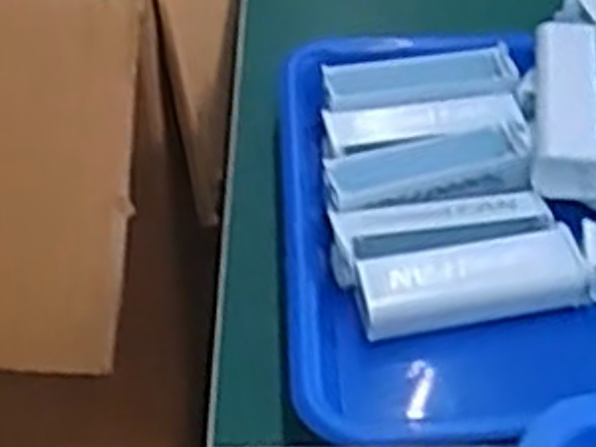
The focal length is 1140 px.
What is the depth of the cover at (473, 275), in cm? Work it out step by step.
Endpoints: (358, 305), (585, 262)
Physical size ≈ 10.5 cm
Apparent size = √((585 - 358)² + (305 - 262)²) = 231 px
Distance from the camera = focal length × physical size / apparent size = 1140 × 10.5 / 231 = 51.8 cm
